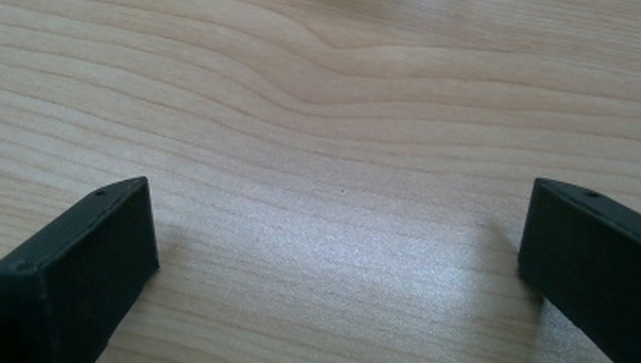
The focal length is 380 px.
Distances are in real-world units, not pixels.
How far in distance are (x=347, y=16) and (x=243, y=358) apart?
11.3cm

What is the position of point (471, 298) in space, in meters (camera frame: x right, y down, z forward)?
(0.037, 0.028, 0.096)

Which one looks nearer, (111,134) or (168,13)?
(111,134)

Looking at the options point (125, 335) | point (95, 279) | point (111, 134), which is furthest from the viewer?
point (111, 134)

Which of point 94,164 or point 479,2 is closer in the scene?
point 94,164

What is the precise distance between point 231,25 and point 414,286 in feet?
0.339

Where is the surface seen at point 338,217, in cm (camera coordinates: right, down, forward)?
(0.5, 1.0, 10.3)

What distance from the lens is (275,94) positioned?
0.119 meters

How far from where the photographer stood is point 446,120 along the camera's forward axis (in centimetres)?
11.8

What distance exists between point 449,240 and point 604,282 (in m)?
0.037

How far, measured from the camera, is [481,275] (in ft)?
0.323

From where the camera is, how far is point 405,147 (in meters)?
0.113

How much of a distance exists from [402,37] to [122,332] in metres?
0.121

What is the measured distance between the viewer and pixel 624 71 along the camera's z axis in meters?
0.128

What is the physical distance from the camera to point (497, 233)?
103 mm

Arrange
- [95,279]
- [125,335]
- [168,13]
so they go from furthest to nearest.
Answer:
[168,13], [125,335], [95,279]

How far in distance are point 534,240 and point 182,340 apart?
8.1 cm

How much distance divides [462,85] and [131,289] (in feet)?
0.358

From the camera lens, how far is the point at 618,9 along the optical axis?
5.53 inches

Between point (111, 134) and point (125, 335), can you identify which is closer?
point (125, 335)

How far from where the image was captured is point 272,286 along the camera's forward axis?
95 mm

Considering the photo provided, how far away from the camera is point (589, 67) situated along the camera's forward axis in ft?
0.422

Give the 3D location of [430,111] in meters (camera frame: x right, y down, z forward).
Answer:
(0.034, -0.021, 0.119)
